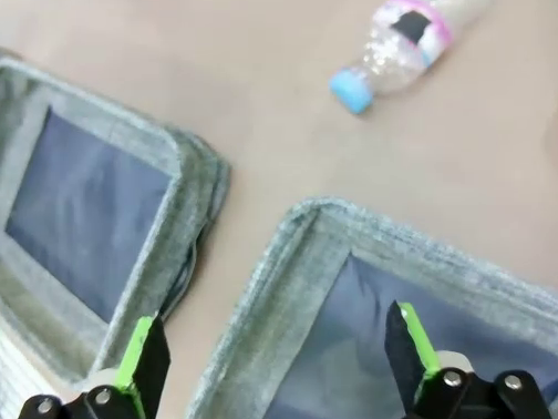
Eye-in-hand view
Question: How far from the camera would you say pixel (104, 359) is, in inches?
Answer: 10.4in

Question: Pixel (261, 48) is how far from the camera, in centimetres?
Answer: 33.9cm

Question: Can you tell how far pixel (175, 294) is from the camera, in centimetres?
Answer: 32.6cm

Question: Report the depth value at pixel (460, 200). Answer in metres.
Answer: 0.281m

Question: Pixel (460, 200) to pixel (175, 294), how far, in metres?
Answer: 0.239m

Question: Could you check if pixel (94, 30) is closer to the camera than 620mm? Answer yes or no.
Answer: yes

